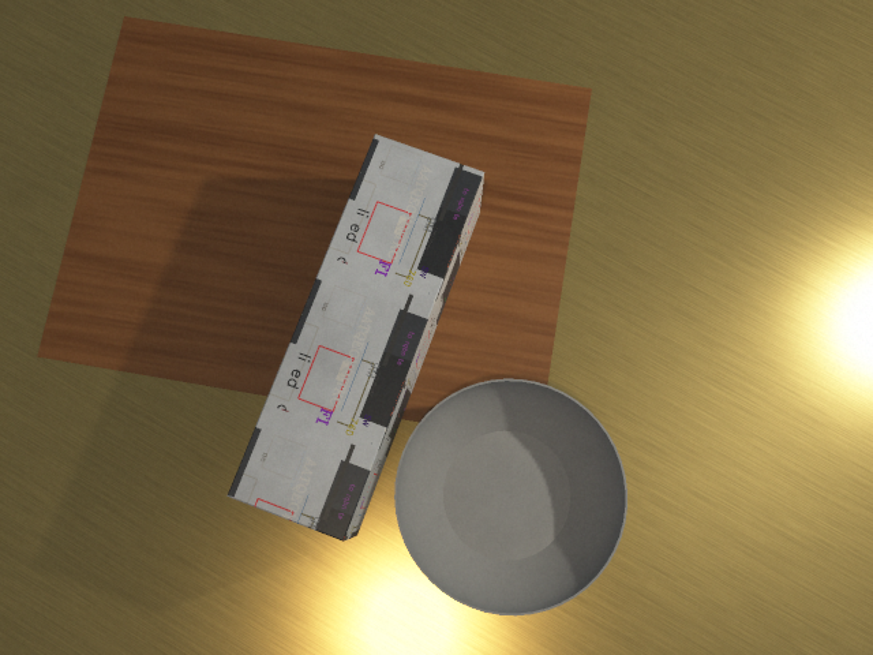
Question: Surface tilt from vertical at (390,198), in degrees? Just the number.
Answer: 90

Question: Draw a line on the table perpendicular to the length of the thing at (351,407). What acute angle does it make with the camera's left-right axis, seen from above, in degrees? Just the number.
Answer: 24

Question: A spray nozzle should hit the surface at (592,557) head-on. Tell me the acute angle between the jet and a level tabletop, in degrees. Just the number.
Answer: 32

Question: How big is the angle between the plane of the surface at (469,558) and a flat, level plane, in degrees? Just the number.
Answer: 39

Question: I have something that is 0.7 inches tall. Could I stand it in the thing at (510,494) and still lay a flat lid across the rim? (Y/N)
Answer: Y.

